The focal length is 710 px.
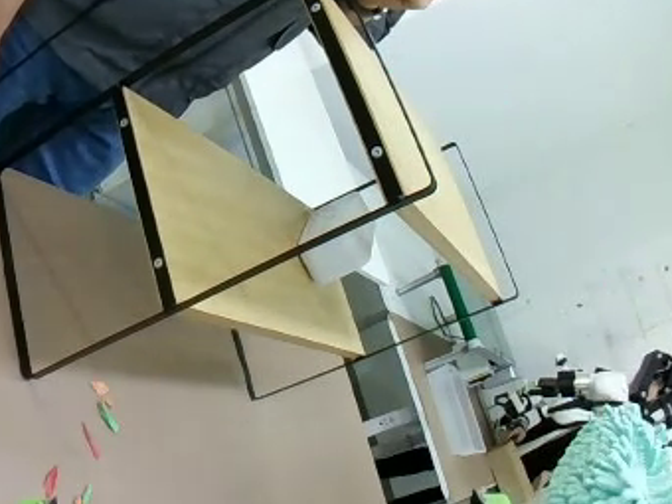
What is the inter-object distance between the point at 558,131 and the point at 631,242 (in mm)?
767

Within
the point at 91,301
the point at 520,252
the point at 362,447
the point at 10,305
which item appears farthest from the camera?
the point at 520,252

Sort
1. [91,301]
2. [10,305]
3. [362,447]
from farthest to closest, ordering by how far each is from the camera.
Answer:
[362,447] > [91,301] > [10,305]

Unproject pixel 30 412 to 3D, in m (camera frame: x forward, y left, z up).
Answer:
(0.549, 0.255, -0.132)

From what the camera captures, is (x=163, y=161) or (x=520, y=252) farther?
(x=520, y=252)

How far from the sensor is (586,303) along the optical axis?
12.965 feet

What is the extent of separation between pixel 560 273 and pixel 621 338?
0.529 m

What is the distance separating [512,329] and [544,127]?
1164 mm

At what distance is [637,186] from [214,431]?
150.43 inches

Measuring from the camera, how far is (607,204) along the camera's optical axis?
407.5 cm

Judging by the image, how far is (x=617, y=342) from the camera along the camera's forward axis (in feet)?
12.490

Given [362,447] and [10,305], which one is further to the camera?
[362,447]

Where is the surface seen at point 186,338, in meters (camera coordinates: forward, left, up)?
(0.850, 0.181, -0.105)

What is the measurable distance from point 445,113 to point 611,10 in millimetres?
955

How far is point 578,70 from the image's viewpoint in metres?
3.407

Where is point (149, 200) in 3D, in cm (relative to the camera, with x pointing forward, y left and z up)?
(53.7, 14.3, 4.1)

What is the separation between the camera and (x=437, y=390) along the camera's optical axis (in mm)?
2414

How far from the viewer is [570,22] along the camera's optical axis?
3.082 meters

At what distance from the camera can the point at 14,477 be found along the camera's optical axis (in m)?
0.498

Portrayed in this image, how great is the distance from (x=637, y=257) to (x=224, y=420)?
11.839 ft

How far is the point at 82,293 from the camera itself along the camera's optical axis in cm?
69.5

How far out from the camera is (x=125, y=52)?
0.762 meters

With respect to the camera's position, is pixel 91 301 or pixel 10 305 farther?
pixel 91 301
